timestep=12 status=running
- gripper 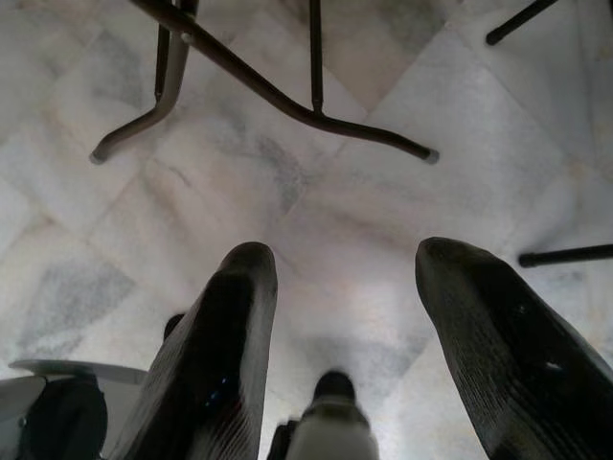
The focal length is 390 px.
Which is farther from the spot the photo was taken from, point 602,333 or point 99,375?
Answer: point 602,333
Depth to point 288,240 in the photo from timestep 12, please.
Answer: 66.2 centimetres
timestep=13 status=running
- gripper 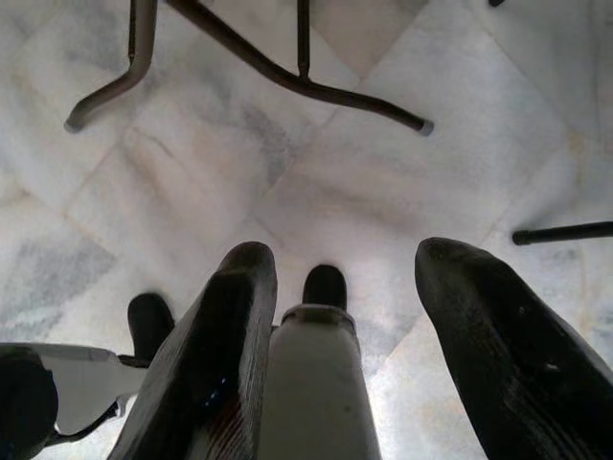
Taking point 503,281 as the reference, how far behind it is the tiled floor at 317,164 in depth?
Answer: 57.0 centimetres
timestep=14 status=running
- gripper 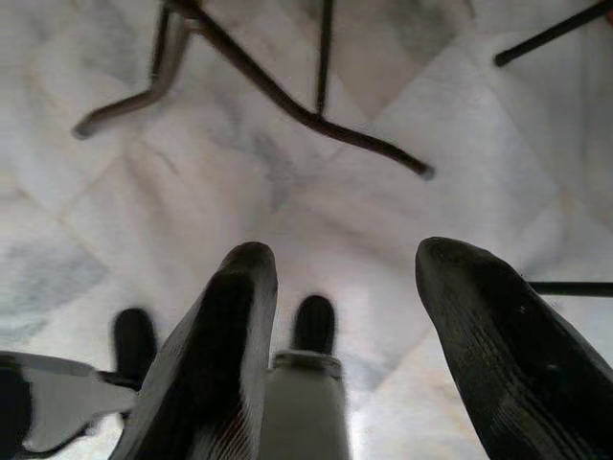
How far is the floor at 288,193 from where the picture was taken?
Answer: 65.4 centimetres
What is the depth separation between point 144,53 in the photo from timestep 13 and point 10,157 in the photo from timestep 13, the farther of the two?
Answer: 24.1 centimetres
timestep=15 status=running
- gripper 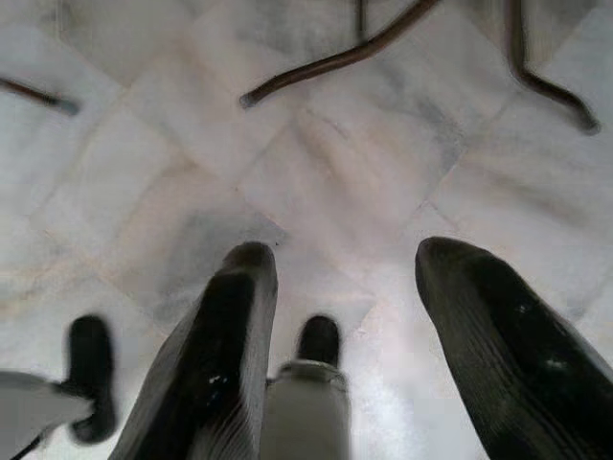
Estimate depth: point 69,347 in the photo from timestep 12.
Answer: 65.4 centimetres
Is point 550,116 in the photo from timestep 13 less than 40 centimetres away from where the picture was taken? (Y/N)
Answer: N
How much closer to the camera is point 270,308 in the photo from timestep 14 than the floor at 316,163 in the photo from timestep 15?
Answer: 57.6 centimetres
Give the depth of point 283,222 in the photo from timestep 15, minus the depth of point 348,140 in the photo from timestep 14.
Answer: 9.8 centimetres
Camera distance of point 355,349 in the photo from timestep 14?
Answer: 62.5 centimetres
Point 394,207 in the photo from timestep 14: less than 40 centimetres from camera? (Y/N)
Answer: N
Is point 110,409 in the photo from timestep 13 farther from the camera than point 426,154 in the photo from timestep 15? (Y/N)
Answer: N
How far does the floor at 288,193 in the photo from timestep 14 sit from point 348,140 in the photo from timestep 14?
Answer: 15.2 centimetres
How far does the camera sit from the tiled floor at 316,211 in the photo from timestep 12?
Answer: 66.7 centimetres
